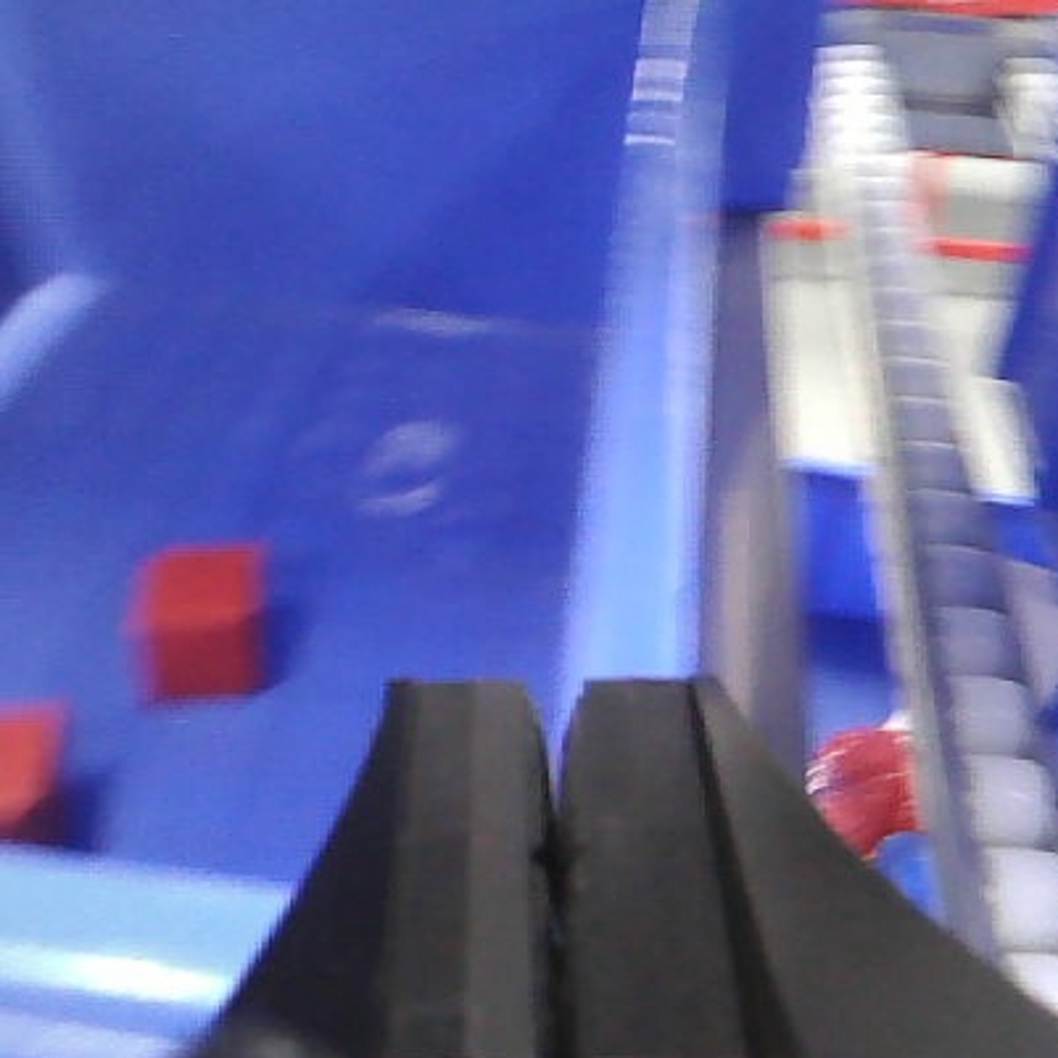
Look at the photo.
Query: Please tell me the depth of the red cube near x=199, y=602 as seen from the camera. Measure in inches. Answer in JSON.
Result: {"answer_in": 16.3}
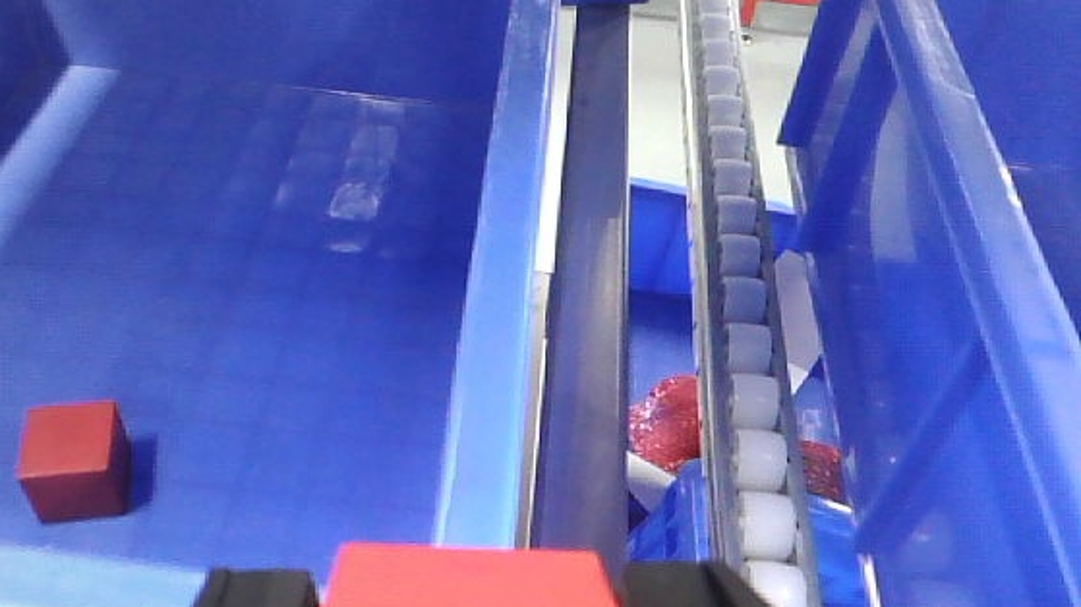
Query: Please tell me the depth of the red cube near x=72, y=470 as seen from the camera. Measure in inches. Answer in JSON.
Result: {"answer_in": 14.9}
